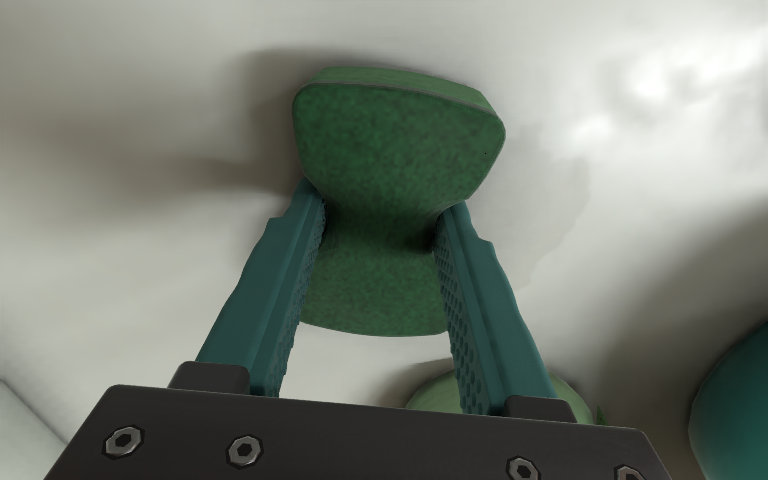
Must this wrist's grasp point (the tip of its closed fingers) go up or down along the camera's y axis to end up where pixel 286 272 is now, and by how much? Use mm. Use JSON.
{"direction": "down", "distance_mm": 23}

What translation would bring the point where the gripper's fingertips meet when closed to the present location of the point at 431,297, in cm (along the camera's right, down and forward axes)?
(2.0, 3.7, -0.7)

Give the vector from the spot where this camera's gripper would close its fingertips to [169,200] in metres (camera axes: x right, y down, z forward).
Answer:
(-0.088, -0.001, 0.007)

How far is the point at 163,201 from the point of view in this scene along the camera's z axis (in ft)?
0.573

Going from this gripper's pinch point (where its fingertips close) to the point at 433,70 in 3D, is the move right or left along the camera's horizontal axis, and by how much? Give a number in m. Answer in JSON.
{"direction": "right", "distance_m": 0.019}

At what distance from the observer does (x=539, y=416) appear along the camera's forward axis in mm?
75

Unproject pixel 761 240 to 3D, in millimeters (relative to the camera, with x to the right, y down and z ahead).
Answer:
(166, 0, 184)

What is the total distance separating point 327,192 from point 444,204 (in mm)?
40

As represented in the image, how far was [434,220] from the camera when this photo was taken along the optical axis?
0.147m

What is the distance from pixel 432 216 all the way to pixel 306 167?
4.6cm

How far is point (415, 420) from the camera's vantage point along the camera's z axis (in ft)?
0.200

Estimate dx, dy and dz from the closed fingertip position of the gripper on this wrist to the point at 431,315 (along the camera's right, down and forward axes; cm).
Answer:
(2.0, 4.5, -0.3)

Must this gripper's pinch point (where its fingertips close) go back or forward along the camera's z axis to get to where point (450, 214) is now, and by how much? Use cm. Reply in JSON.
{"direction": "back", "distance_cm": 2.1}

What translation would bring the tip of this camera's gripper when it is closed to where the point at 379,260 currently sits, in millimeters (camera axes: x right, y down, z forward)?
(0, 22, -17)

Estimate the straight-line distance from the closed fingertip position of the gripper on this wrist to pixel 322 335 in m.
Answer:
0.084

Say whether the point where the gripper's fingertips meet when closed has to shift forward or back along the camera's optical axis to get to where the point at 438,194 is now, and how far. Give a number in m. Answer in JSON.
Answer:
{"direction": "back", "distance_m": 0.029}

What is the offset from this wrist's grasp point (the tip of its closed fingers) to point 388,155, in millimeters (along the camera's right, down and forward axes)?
(3, -11, -37)

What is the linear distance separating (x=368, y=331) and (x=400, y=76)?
0.096 meters

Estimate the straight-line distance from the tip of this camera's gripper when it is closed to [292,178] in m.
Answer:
0.037

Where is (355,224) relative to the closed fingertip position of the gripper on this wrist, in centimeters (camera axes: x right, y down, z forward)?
(-0.8, 1.0, -2.4)
